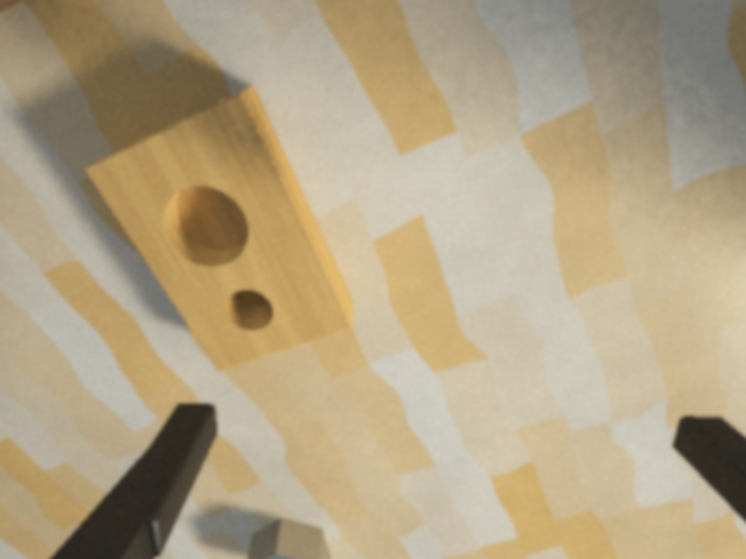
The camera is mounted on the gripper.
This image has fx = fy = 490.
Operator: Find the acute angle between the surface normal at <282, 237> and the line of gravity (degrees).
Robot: about 0 deg
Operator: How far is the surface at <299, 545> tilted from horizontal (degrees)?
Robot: about 90 deg
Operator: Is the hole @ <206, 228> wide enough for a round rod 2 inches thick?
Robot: no
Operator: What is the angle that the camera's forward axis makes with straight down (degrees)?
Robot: about 27 deg
